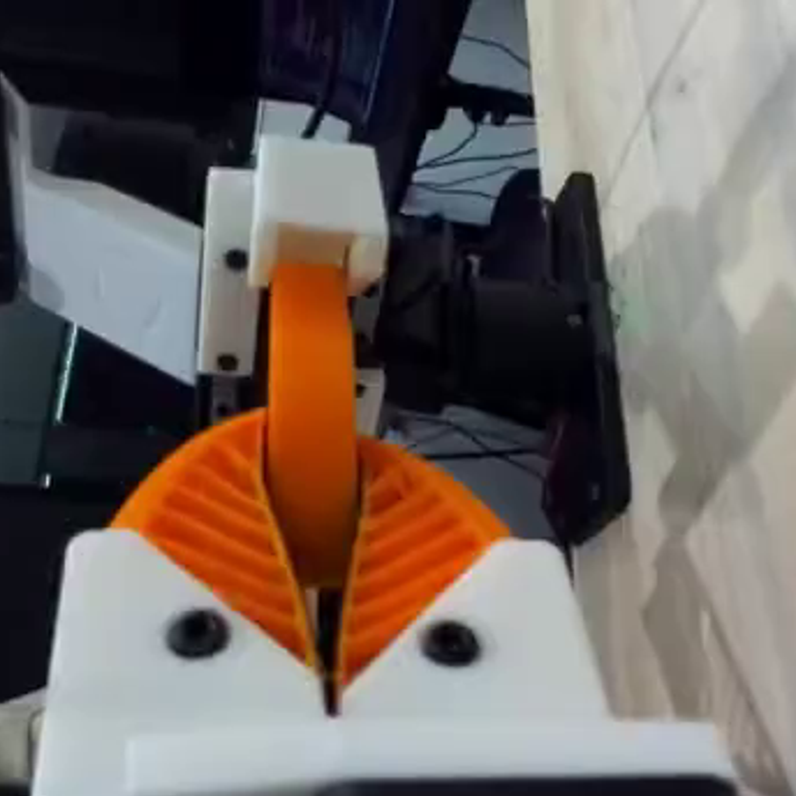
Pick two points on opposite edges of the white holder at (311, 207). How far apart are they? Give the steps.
True span ≈ 3.3 cm
Edges: (253, 209), (385, 218)
Span in pixels = √((385 - 253)² + (218 - 209)²) = 132 px
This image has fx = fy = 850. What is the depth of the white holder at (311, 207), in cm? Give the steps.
Distance from the camera = focal length · true span / span in pixels = 850 · 3.3 / 132 = 21.2 cm
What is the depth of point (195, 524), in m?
0.146
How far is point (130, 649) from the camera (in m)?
0.118
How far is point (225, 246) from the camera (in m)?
0.259
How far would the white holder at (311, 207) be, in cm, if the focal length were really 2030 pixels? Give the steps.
Distance from the camera = focal length · true span / span in pixels = 2030 · 3.3 / 132 = 50.8 cm
